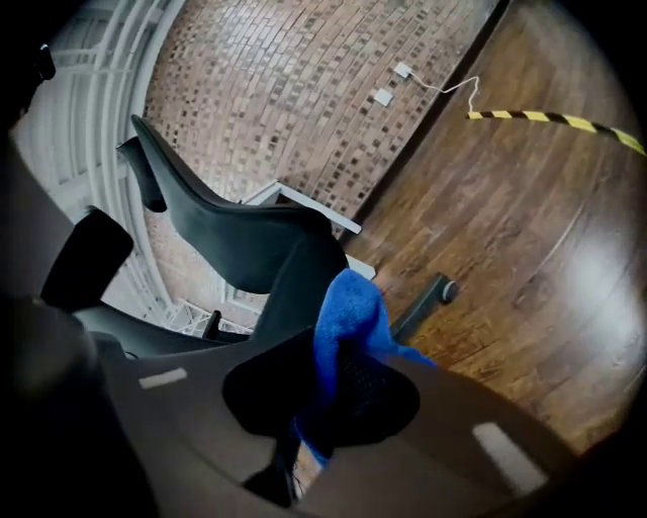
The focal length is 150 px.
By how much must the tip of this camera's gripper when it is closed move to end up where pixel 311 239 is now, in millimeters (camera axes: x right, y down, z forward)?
(-10, -73, 119)

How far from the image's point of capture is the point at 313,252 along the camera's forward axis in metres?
0.207

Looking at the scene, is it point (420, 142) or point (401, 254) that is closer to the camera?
point (401, 254)

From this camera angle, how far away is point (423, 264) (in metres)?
0.522

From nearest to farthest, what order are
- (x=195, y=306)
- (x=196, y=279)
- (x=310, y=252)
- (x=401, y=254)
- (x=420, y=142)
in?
(x=310, y=252) < (x=401, y=254) < (x=420, y=142) < (x=196, y=279) < (x=195, y=306)

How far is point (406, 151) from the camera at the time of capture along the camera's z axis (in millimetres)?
854

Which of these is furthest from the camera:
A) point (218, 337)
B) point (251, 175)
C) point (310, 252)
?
point (251, 175)

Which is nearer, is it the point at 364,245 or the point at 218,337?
the point at 218,337

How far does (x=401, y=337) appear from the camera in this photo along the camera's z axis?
1.373 ft

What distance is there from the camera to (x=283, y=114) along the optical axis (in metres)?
0.776

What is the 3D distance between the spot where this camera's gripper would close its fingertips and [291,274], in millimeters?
90

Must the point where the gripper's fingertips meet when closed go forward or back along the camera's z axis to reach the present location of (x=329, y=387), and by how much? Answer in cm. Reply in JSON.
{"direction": "back", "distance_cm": 2.4}

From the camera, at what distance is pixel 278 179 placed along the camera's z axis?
3.425ft

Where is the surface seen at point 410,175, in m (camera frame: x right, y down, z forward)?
(0.539, -0.476, 0.807)

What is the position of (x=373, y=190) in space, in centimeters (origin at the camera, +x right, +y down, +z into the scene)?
(36.9, -45.6, 104.7)

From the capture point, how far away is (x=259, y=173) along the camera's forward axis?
1.018 meters

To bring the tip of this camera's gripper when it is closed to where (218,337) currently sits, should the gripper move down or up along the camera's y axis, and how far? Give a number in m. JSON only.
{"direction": "down", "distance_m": 0.262}

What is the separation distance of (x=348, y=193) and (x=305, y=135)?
0.501 meters

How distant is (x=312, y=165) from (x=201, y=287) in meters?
2.331

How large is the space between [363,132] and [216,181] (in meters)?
1.173

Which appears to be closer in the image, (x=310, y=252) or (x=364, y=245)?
(x=310, y=252)

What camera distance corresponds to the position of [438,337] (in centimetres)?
34.5

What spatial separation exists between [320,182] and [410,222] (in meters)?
0.676

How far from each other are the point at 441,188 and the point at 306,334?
778 millimetres

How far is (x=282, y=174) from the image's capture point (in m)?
1.021

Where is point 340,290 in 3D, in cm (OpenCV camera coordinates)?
(1.1, 2.5, 10.1)

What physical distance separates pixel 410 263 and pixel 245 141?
127.5cm
